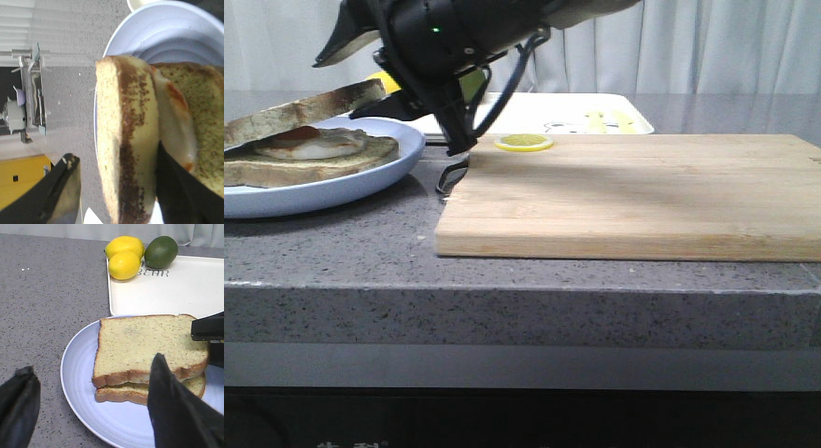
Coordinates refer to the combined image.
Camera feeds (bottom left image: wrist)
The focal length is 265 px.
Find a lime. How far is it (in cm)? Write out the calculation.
Position in the image: (161, 252)
Edges: (149, 244), (171, 262)
Apparent span = √((171 - 149)² + (262 - 244)²) = 28 px
Physical span ≈ 6.2 cm
Depth = focal length × physical span / apparent span = 265 × 6.2 / 28 = 58.7 cm
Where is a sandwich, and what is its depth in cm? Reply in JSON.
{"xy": [137, 394], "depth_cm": 32.7}
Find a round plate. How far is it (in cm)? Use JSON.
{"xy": [88, 388], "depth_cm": 34.4}
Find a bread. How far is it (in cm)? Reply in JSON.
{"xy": [145, 344], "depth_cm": 34.4}
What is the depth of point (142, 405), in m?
0.339
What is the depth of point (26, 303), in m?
0.480
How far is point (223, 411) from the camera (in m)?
0.321
